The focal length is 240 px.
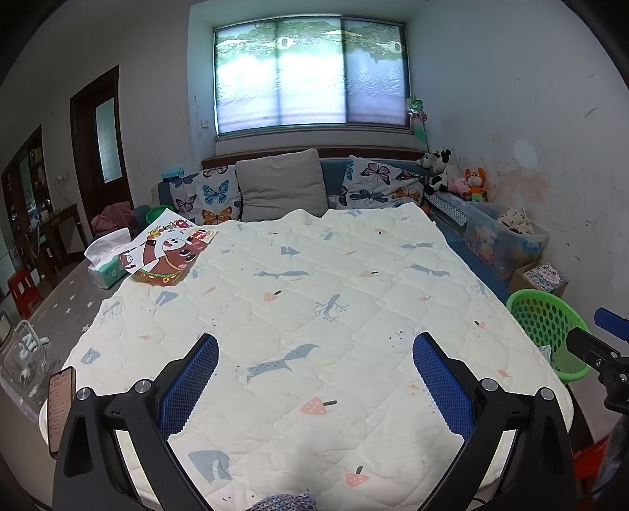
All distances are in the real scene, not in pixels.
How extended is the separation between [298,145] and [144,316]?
87.88 inches

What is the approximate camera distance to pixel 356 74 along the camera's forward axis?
1.86 meters

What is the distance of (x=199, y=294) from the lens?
406 millimetres

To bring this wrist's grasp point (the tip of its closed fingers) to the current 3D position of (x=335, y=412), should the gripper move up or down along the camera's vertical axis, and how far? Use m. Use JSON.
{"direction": "down", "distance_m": 0.115}

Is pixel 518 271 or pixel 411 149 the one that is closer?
pixel 518 271

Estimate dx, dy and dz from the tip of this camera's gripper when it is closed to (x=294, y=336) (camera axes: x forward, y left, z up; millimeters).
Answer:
(184, 25, -58)

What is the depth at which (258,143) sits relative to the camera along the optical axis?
7.063 feet

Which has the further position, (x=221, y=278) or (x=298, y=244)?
(x=298, y=244)

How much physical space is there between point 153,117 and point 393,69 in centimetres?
236.9

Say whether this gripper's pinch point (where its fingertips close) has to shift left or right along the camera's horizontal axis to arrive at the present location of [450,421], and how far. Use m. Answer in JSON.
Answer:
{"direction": "right", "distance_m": 0.050}

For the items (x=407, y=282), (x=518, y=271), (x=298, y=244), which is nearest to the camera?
(x=407, y=282)

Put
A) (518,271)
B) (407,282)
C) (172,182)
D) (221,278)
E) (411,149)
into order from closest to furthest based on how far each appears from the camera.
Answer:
1. (407,282)
2. (221,278)
3. (518,271)
4. (172,182)
5. (411,149)

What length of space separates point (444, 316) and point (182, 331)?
1.312ft

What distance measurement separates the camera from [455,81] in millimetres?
1176

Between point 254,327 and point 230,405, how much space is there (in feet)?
0.42

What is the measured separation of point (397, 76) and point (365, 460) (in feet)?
9.42

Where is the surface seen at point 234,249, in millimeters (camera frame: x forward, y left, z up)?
(542, 184, 41)

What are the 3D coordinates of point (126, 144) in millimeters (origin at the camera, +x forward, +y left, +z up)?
(1501, 1717, 1121)

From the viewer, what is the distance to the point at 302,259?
492mm

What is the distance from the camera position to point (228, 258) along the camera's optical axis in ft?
1.67

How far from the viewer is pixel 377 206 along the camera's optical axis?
1528 millimetres

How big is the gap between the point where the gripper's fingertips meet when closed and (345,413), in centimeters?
14.8

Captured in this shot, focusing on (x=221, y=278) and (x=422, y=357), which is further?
(x=221, y=278)

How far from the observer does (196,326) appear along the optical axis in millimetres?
333

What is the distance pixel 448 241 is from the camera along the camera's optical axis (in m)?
1.21

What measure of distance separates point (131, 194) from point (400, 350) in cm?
250.1

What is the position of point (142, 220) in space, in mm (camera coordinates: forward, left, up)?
(1490, 1310, 359)
